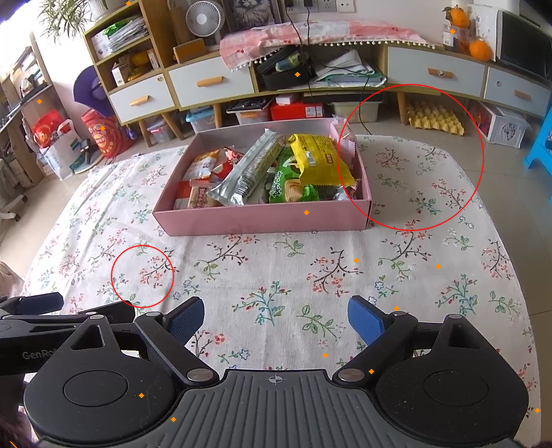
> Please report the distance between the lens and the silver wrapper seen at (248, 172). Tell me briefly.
Somewhere near 28.8 cm.
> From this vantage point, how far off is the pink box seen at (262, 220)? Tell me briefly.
Looks like 28.0 cm.
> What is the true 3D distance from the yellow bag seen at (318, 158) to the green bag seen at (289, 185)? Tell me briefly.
About 4.5 cm.
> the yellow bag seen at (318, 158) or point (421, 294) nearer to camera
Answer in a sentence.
I'd say point (421, 294).
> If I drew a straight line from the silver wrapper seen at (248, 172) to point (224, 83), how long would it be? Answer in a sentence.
It comes to 87.7 cm.
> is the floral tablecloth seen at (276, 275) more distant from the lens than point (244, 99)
no
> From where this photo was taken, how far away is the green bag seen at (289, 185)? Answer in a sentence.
The camera is 28.3 cm from the green bag seen at (289, 185).
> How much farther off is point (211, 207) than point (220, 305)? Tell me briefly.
Around 4.5 cm deeper.
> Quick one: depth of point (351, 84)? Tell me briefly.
Looks like 83.3 cm.
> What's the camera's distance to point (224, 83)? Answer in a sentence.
Its depth is about 92.5 cm.
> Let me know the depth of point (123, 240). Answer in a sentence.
I'd say 32.9 cm.
